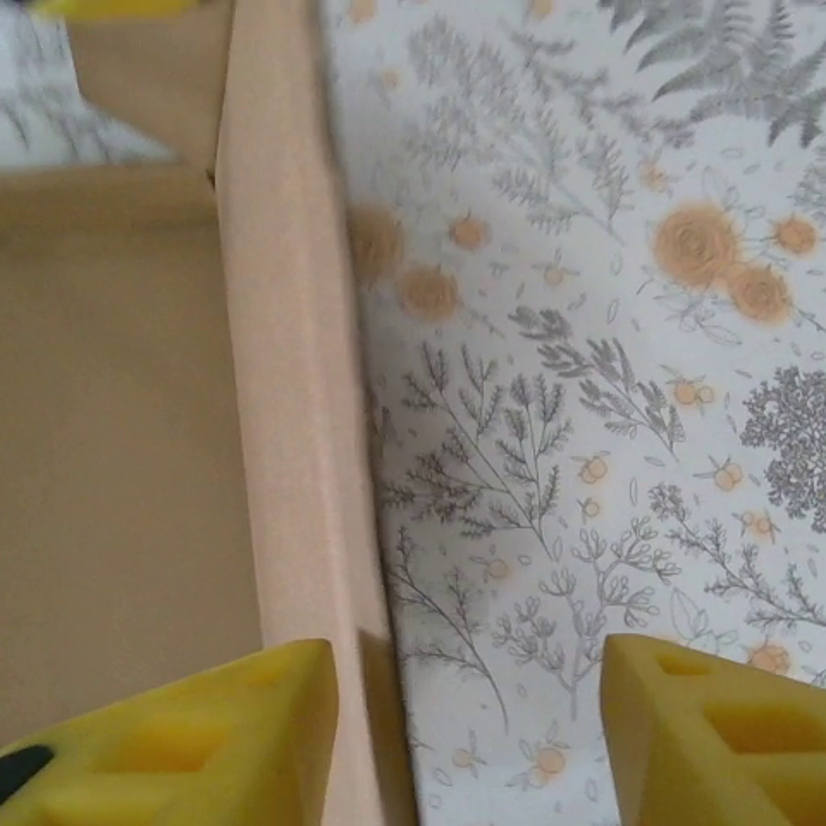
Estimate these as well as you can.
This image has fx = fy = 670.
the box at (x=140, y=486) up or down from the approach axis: down
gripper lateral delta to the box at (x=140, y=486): left: 5.7 inches
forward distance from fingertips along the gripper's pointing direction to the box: 7.6 inches
